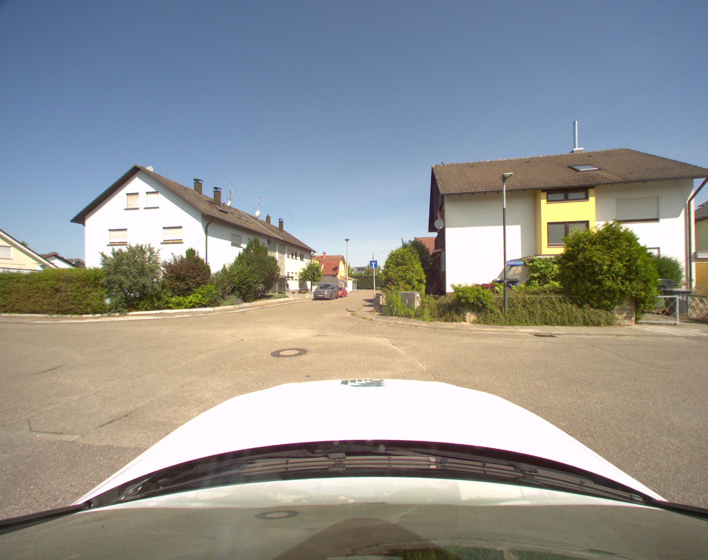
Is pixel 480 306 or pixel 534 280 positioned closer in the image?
pixel 480 306

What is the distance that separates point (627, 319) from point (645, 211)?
10371 mm

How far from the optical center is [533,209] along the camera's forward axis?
51.7ft

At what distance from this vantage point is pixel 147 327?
33.1 ft

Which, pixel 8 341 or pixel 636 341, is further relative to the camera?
pixel 8 341

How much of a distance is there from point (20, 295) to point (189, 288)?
728cm

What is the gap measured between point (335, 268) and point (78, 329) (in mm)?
50289

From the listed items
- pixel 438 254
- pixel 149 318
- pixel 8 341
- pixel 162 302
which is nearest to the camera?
pixel 8 341

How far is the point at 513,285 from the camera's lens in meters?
13.3

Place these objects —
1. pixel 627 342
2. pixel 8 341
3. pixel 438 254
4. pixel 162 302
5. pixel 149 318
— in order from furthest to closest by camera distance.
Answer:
1. pixel 438 254
2. pixel 162 302
3. pixel 149 318
4. pixel 8 341
5. pixel 627 342

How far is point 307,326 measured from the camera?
379 inches

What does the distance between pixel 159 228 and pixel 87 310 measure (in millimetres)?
8578

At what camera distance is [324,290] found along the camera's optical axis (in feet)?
94.7

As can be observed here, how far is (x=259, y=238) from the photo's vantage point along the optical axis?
2690 centimetres

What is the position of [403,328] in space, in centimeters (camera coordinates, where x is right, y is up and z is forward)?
(151, -167, 897)

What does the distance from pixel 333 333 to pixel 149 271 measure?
12.8 metres

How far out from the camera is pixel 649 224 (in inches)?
574

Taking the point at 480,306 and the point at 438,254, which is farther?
the point at 438,254

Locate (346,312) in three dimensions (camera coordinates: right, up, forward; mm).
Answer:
(-711, -1916, 15324)

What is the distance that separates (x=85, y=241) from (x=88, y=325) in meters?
15.0

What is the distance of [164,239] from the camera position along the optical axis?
19545 millimetres

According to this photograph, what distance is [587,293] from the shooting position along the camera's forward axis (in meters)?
8.96

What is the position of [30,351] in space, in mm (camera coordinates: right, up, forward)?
(-7898, -1734, 6367)
